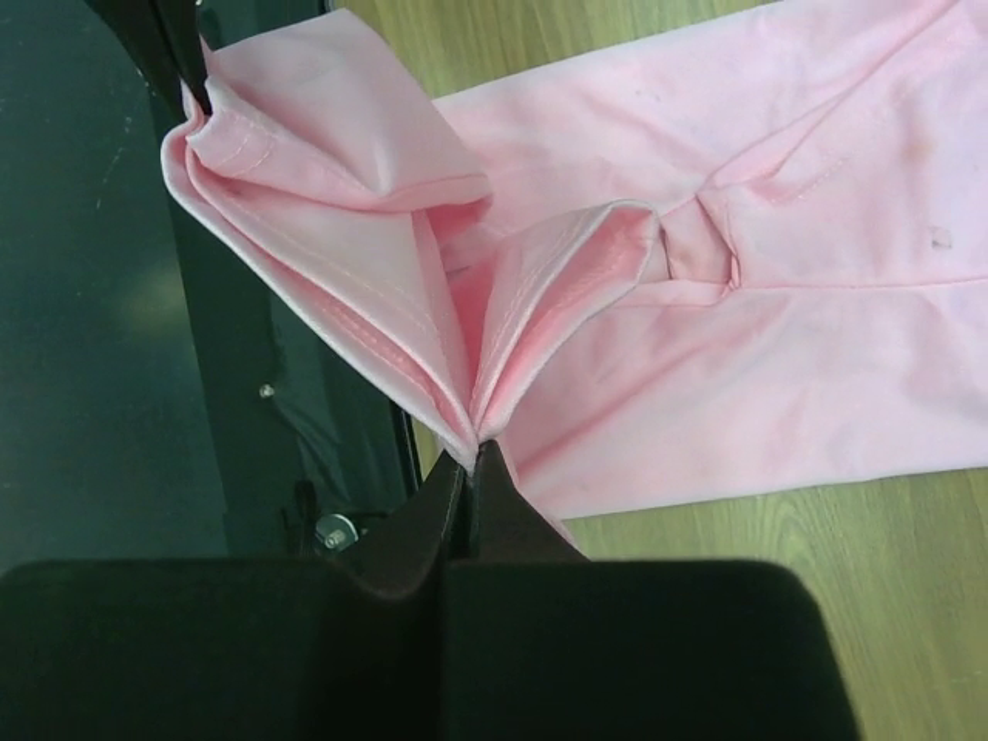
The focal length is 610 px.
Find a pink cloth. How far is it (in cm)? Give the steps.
Pixel: (676, 263)
Endpoints: (574, 59), (586, 512)
Size in the image = √((586 - 574)² + (512 - 59)²) = 453 px
Physical size ≈ 23.4 cm
Depth = focal length × physical size / size in the image = 610 × 23.4 / 453 = 31.5 cm
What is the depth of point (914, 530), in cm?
28.6
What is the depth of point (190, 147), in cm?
15.6
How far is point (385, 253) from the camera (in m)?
0.17
